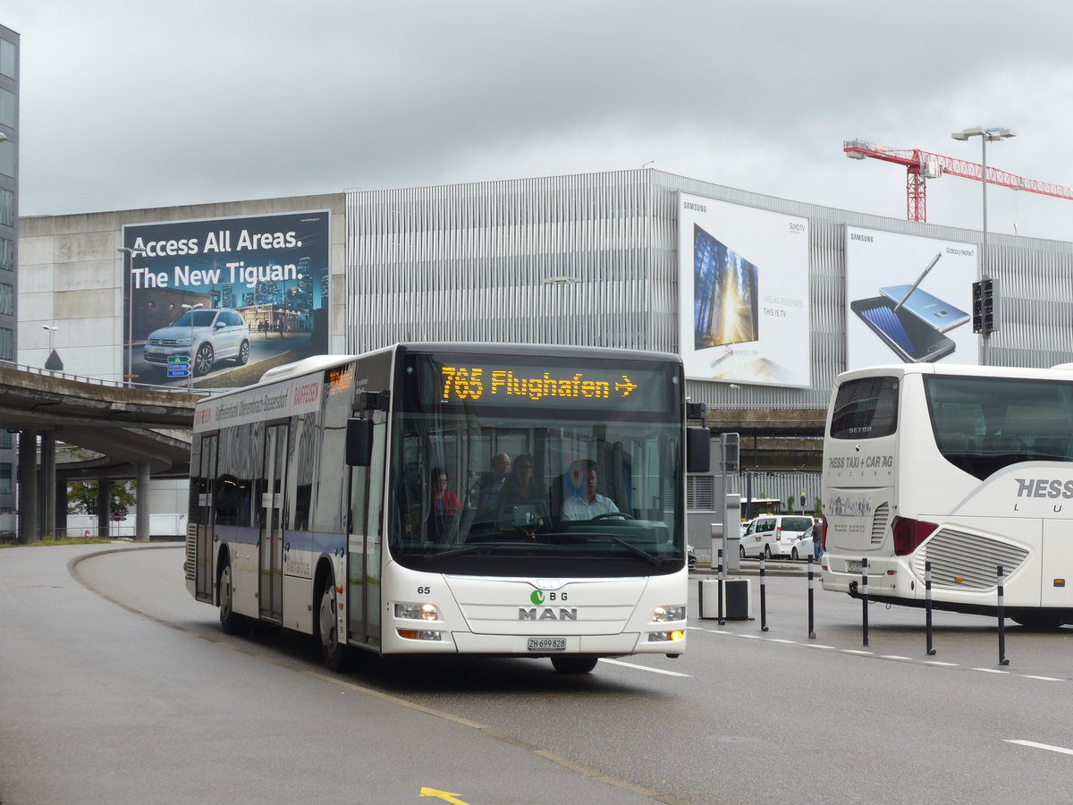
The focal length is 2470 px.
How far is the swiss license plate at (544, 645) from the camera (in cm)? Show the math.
Opposite edges: (527, 644), (566, 644)
Physical size ≈ 30.6 cm
Size in the image = 566 − 527 = 39 px
Distance from the camera = focal length × physical size / size in the image = 2470 × 30.6 / 39 = 1938.0 cm
